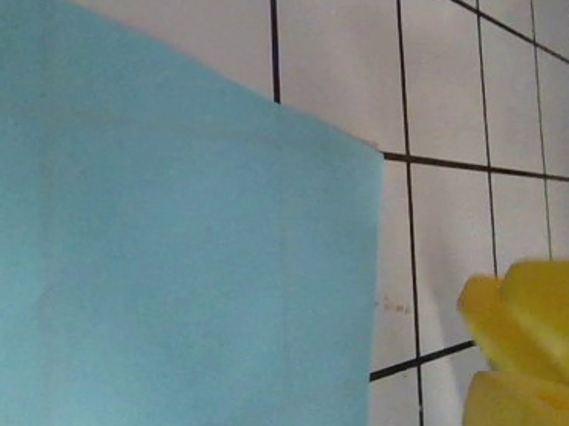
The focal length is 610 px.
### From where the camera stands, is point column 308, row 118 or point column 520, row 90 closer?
Point column 308, row 118

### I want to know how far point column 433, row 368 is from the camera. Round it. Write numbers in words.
Thirty-two centimetres

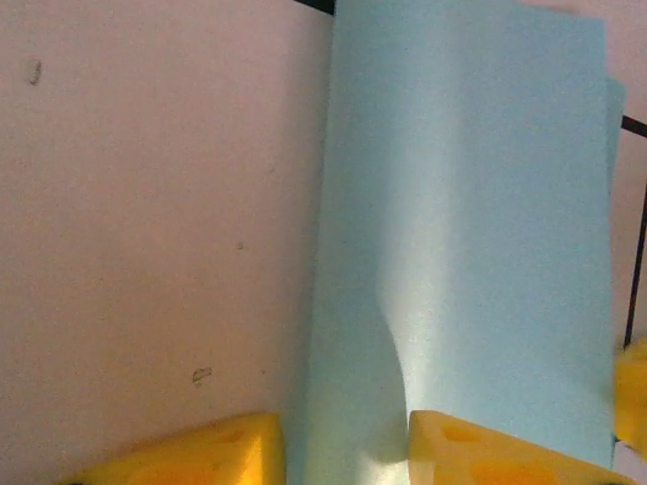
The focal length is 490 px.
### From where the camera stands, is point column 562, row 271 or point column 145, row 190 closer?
Point column 145, row 190

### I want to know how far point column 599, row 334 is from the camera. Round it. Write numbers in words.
Fourteen centimetres

